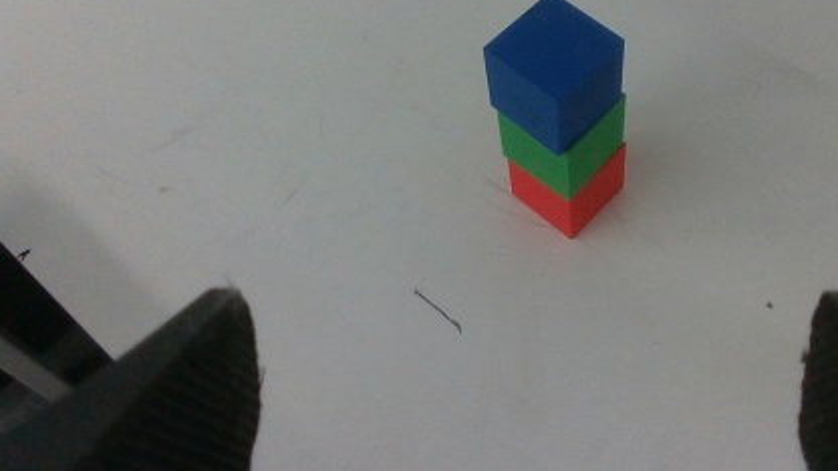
1. If arms enter from the left and right edges of the photo and the nearer arm always does the grasp, should the left arm take the blue cube at pixel (x=552, y=59)?
no
2. In normalised coordinates running from -1 at the left edge to +1 at the right edge, is the green cube at pixel (x=561, y=170)'s horizontal coordinate positive or negative?
positive
